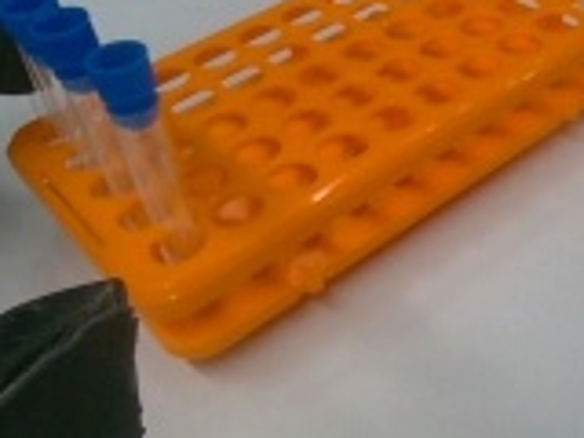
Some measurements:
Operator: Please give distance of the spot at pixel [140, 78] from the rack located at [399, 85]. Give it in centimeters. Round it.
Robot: 12
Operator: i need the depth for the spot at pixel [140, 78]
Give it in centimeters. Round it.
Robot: 22
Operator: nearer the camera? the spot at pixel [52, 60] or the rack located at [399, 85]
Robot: spot at pixel [52, 60]
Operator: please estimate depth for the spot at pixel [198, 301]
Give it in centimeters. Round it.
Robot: 26
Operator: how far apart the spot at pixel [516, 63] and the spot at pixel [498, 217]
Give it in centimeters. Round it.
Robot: 6
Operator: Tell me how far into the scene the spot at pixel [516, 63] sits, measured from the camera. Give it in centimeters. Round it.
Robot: 30
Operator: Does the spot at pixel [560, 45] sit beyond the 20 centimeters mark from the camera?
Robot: Yes
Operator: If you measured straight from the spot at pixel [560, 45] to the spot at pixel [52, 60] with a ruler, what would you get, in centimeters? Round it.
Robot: 19
